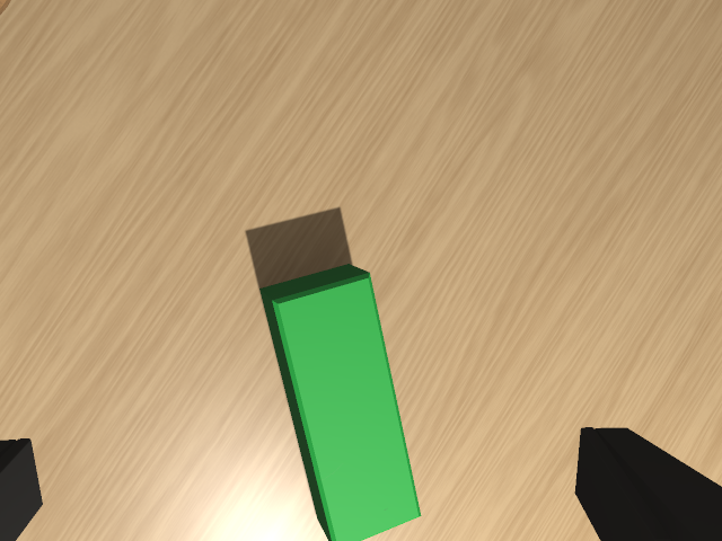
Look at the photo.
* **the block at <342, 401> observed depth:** 20.4 cm
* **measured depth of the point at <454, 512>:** 25.3 cm
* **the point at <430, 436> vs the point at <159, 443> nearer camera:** the point at <159, 443>
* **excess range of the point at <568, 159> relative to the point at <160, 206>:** 4.7 cm
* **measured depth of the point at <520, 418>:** 25.7 cm
